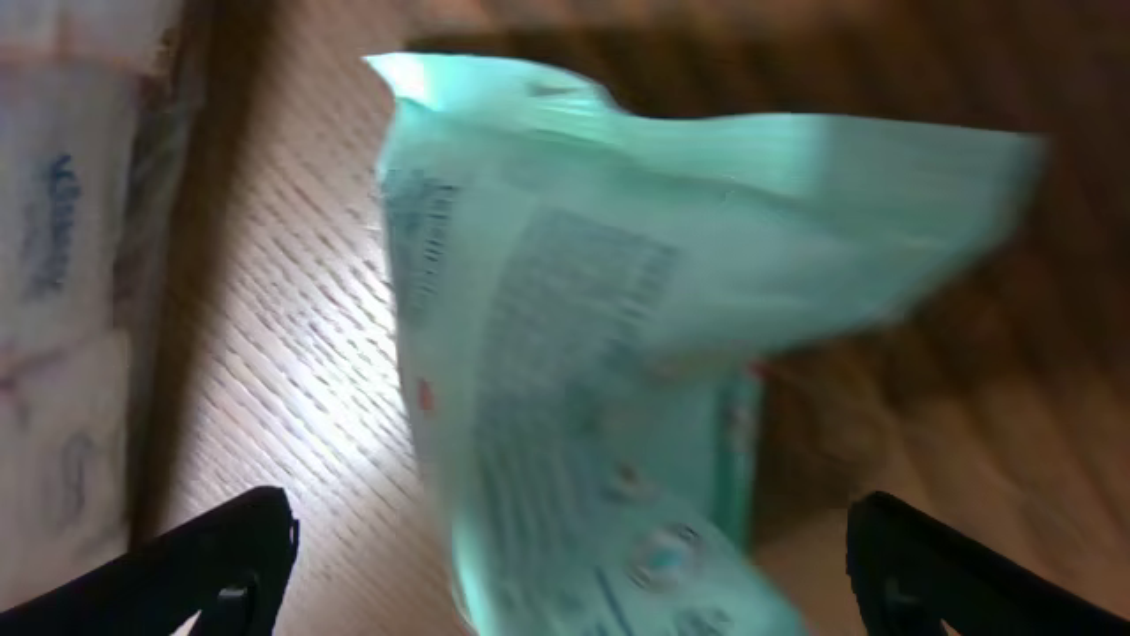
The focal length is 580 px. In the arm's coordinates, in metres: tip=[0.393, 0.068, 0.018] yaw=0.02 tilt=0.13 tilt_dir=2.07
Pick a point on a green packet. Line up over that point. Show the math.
Green packet: pixel (629, 249)
Where the gripper would land: (564, 522)
Offset right in the image ≈ 0.008 m
Offset up in the image ≈ 0.050 m
Image right, in the arm's axes = (cos(yaw), sin(yaw)) = (cos(0.02), sin(0.02)) = (1.000, 0.020)
Image up, in the arm's axes = (-sin(yaw), cos(yaw)) = (-0.020, 1.000)
Move = offset right * image right + offset up * image up = 0.008 * (1.000, 0.020) + 0.050 * (-0.020, 1.000) = (0.007, 0.050) m
Target = tip + move = (0.393, 0.068) + (0.007, 0.050) = (0.400, 0.118) m
Length of the move = sqrt(0.007^2 + 0.050^2) = 0.050 m
Lined up before moving (within 0.02 m)? 0.050 >= 0.02, so no
